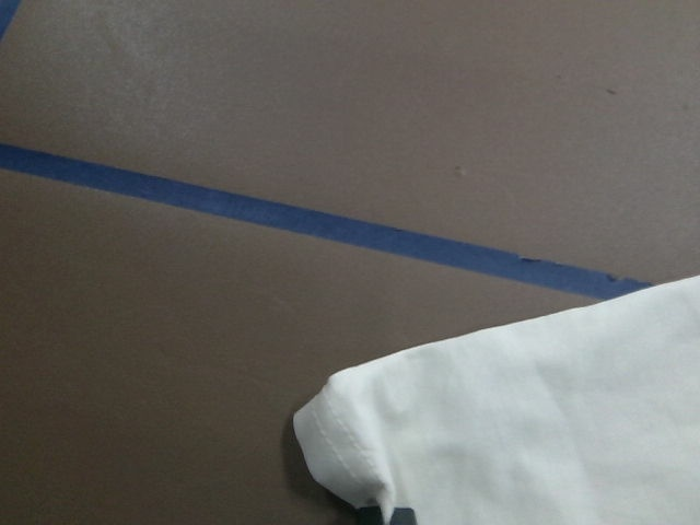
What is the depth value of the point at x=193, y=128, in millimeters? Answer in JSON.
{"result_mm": 200}
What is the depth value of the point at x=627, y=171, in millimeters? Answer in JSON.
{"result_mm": 192}
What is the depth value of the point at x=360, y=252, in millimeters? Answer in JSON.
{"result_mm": 184}
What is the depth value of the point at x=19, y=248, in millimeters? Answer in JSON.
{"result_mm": 186}
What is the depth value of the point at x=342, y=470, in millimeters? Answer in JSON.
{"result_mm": 156}
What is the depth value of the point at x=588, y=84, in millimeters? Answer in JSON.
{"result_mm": 203}
